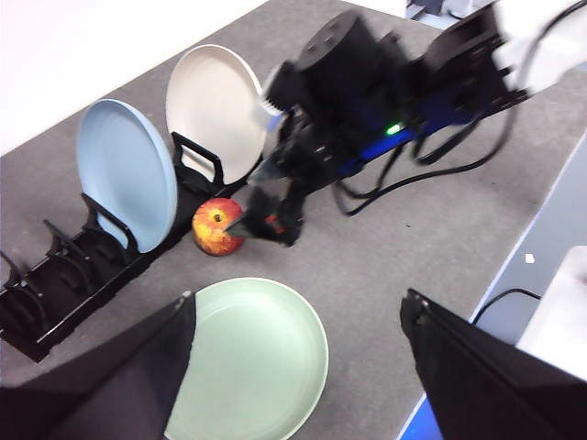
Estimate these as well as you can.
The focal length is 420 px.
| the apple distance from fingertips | 425 millimeters |
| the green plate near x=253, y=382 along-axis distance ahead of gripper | 254 millimeters |
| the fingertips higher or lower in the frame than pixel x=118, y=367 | Higher |
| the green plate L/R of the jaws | Left |
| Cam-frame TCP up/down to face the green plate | Down |
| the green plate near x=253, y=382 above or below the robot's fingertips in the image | Below |
